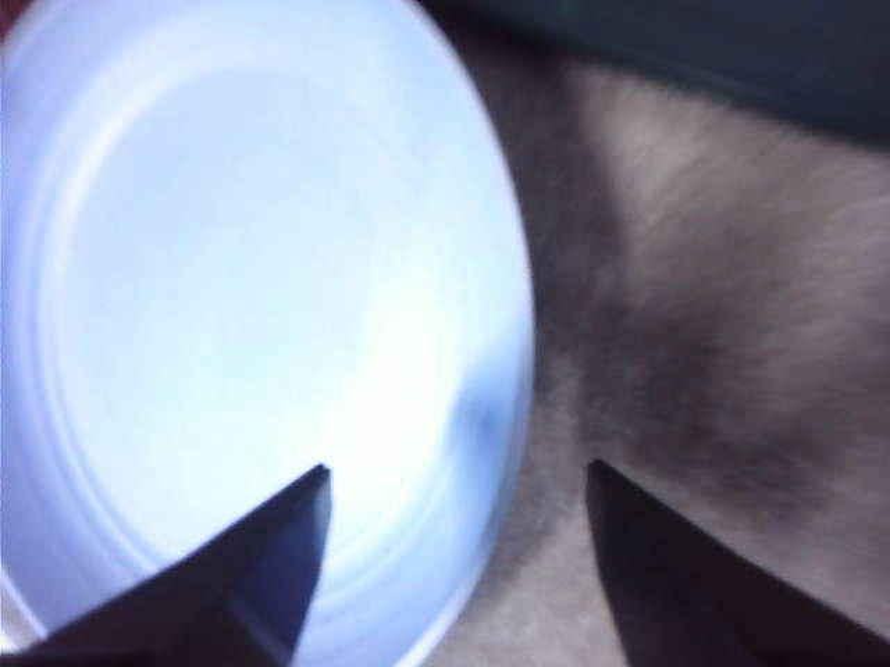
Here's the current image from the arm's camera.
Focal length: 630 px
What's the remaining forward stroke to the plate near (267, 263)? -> 2.6 in.
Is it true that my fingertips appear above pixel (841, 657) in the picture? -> Yes.
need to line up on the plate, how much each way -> Left by 2.1 in; up by 1.1 in.
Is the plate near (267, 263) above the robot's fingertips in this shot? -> Yes.
